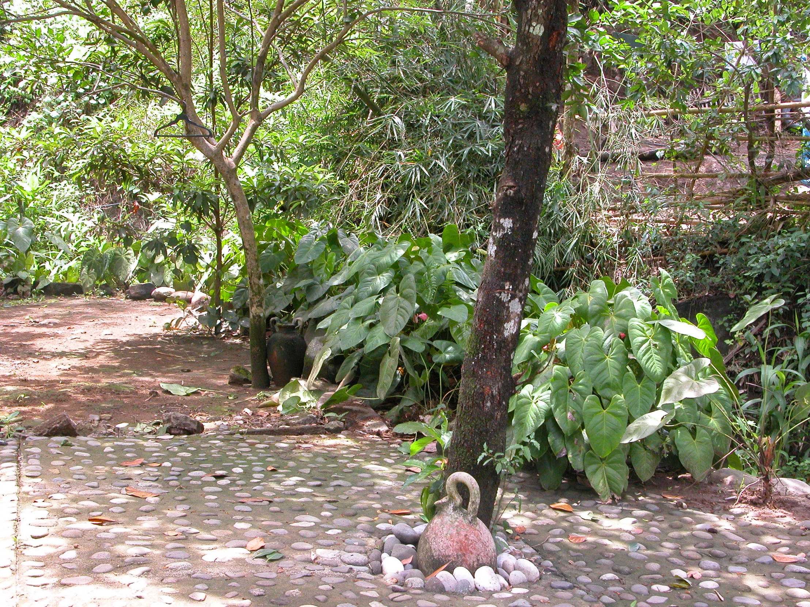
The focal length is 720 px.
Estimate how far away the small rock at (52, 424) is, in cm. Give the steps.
Opposite edges: (32, 430), (76, 429)
Real size ≈ 25.0 cm
Size in the image = √((76 − 32)² + (430 − 429)²) = 44 px
Distance = focal length × real size / size in the image = 720 × 25.0 / 44 = 409.1 cm
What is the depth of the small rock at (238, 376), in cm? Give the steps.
Opposite edges: (228, 375), (251, 375)
Real size ≈ 18.5 cm
Size in the image = 251 − 228 = 23 px
Distance = focal length × real size / size in the image = 720 × 18.5 / 23 = 579.1 cm
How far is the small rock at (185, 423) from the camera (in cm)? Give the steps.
Opposite edges: (162, 423), (202, 423)
Real size ≈ 23.7 cm
Size in the image = 202 − 162 = 40 px
Distance = focal length × real size / size in the image = 720 × 23.7 / 40 = 426.6 cm
